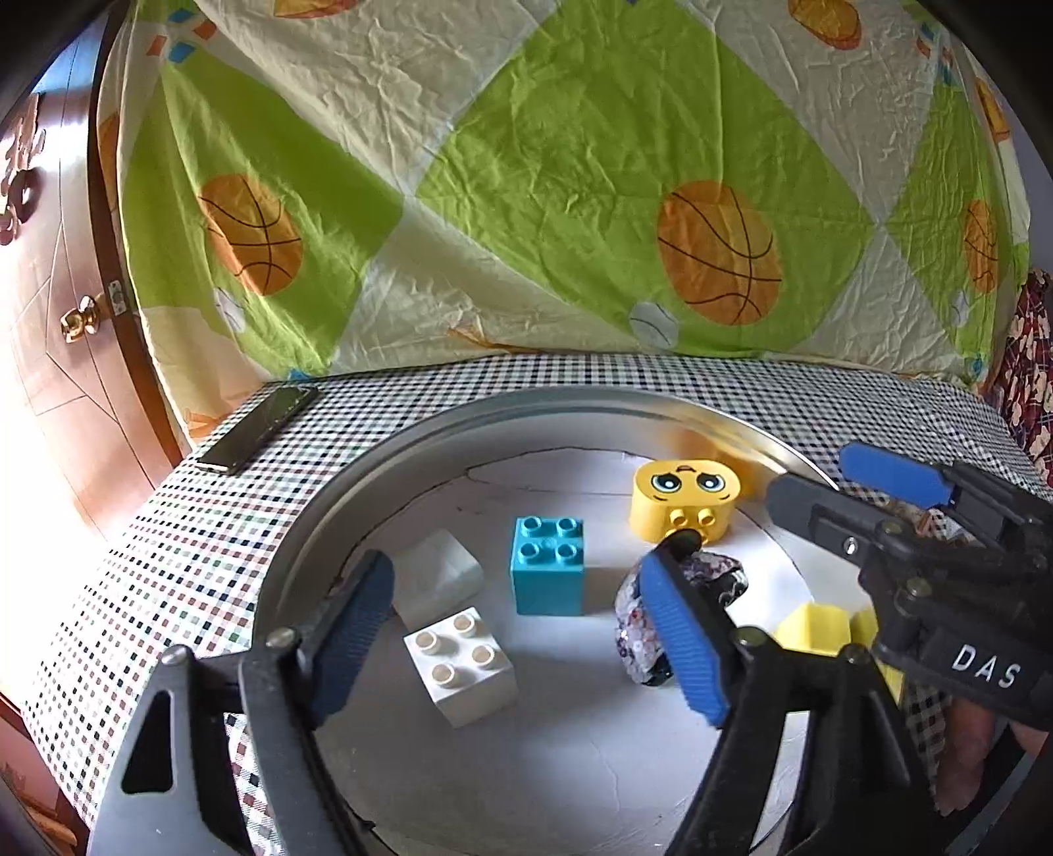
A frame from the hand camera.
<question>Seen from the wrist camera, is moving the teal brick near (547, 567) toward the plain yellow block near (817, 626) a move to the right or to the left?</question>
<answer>right</answer>
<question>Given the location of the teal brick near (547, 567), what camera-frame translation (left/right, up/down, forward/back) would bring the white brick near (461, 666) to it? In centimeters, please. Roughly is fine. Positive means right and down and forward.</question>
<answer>(3, -3, 4)</answer>
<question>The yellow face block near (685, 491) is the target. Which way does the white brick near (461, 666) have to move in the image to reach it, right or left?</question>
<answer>right</answer>
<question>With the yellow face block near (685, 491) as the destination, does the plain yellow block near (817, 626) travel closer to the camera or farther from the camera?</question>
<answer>farther</answer>
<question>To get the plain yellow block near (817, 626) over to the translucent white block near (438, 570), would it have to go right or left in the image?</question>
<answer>left</answer>
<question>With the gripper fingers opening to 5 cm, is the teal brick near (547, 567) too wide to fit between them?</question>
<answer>no</answer>
